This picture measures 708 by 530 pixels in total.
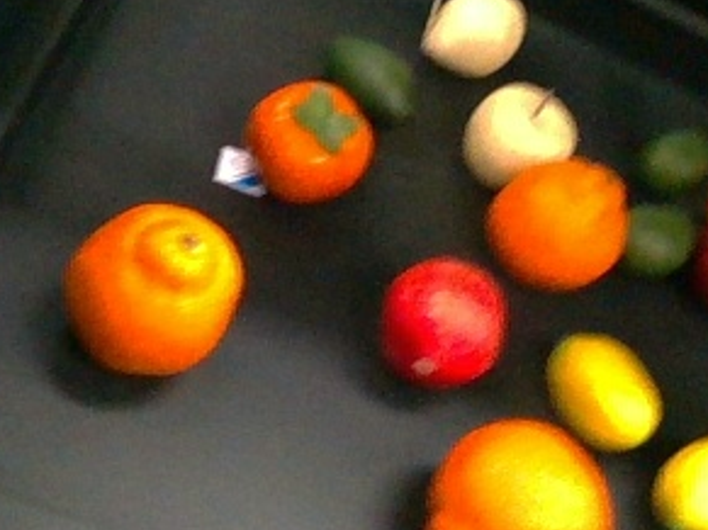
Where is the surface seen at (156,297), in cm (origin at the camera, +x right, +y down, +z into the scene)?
(-10.0, 1.6, 48.6)

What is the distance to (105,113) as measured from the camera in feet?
2.07

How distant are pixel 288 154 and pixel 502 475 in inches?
9.46

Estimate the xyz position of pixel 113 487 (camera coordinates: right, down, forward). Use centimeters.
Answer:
(-12.0, 11.0, 48.6)

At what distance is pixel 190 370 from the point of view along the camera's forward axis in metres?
0.54

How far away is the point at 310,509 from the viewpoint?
53.0 centimetres

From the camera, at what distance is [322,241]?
2.128 ft

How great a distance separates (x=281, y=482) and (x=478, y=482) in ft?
0.34

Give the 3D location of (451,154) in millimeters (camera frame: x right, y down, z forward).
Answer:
(75, -87, 764)

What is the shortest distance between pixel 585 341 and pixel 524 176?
128 mm

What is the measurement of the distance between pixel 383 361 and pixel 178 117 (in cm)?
21.7

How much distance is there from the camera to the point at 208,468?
51.6cm

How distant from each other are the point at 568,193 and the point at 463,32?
199 millimetres

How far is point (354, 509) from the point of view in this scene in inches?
21.34

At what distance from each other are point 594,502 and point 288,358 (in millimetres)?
185

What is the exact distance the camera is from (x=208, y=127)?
668mm

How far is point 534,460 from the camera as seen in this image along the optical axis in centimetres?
53.7

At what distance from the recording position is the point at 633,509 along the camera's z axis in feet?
2.07
